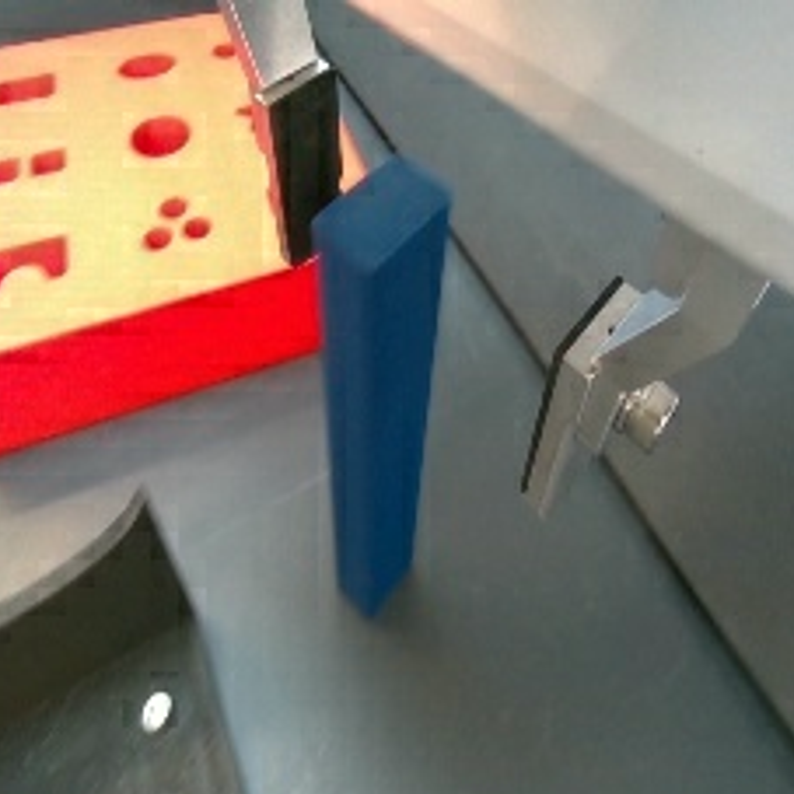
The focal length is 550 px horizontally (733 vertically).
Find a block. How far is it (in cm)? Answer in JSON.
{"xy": [383, 243], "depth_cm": 13.0}
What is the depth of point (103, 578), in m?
0.192
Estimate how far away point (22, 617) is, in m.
0.183
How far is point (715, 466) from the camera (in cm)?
25.0
